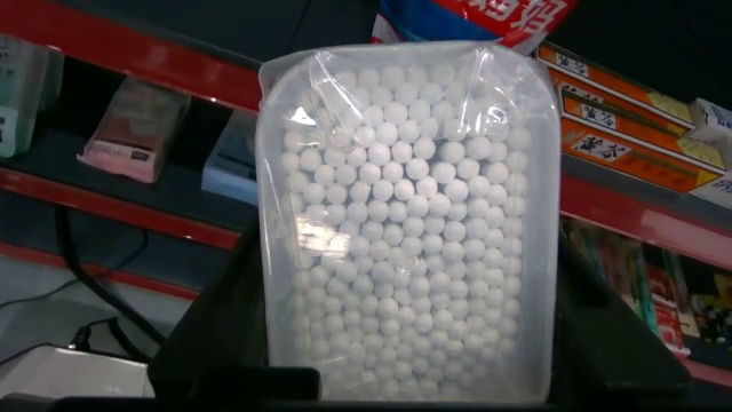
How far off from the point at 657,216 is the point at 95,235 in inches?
46.86

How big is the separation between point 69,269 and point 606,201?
46.46 inches

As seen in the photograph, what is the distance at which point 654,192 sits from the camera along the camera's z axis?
38.8 centimetres

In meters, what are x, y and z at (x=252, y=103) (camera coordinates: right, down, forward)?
(-0.100, -0.094, 0.339)

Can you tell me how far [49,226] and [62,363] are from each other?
0.367 metres

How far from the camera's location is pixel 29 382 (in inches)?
30.90

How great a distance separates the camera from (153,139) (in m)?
0.686

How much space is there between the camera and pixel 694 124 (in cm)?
38.6

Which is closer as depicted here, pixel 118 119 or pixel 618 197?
pixel 618 197

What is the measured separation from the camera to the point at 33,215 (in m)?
0.971

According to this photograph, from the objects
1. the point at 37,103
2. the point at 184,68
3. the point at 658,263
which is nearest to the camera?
the point at 184,68

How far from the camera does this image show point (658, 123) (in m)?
0.376

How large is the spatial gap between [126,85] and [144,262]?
505mm

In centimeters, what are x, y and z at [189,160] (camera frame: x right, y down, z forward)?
(-33.2, -8.9, 71.6)

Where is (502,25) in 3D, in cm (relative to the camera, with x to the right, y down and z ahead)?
(10.8, -14.1, 29.0)

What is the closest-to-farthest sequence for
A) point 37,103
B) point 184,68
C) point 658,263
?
point 184,68 → point 37,103 → point 658,263

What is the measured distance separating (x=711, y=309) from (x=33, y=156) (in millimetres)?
1475

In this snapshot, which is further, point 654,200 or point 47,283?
point 47,283

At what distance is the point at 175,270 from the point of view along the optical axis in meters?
1.026

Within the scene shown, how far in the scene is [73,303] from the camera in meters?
1.027

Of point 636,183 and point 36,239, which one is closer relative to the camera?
point 636,183

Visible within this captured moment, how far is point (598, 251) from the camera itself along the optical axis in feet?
2.811

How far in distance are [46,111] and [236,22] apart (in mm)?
565
